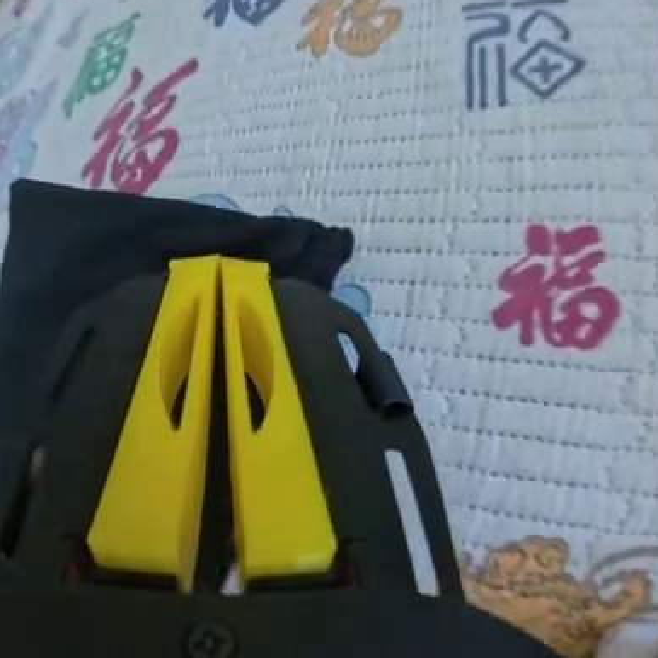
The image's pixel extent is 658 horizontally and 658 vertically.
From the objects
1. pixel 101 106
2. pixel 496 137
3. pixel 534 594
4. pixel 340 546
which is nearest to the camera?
pixel 340 546

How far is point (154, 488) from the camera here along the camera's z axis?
0.066m

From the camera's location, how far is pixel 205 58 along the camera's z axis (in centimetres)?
26.4

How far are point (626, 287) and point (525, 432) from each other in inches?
2.30

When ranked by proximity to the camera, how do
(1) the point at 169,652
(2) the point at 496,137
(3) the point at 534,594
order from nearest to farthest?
(1) the point at 169,652, (3) the point at 534,594, (2) the point at 496,137

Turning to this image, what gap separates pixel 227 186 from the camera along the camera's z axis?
0.769 ft

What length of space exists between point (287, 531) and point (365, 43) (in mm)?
225

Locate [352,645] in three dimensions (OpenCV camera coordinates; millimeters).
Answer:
(4, 37, 51)

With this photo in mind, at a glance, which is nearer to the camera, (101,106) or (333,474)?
(333,474)

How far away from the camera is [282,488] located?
70mm

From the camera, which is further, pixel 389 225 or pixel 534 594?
pixel 389 225

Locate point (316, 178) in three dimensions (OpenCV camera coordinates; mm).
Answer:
(-4, -68, 212)

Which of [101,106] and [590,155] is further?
[101,106]

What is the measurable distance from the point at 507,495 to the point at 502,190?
0.354 ft

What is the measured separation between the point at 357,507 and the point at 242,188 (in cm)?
19.3

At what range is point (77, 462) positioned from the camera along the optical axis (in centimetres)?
6.5

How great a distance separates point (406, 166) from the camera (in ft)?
0.634

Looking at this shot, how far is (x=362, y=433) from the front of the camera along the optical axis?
8.0 centimetres

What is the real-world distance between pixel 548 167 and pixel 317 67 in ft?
0.417

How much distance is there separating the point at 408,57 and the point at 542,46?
0.203 feet

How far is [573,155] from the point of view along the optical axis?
16.4 centimetres

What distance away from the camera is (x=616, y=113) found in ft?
0.517

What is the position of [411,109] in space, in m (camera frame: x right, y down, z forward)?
(0.039, -0.093, 0.196)
